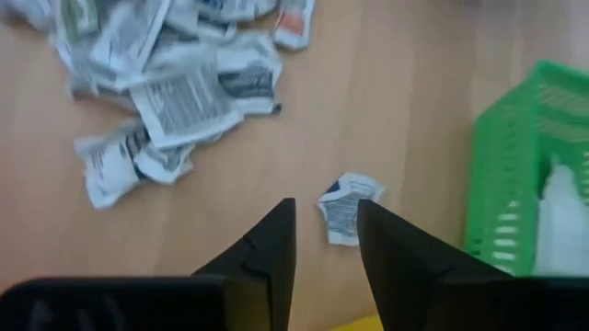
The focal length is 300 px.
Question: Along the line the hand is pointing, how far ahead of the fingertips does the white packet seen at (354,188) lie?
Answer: 8.2 cm

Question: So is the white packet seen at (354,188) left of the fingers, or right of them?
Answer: Right

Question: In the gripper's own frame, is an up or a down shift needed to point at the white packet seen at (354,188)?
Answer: Down

